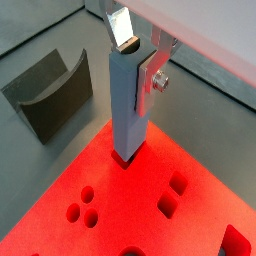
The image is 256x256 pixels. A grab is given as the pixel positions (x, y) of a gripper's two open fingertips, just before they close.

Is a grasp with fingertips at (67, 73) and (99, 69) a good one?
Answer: Yes

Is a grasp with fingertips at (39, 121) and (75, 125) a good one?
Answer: No

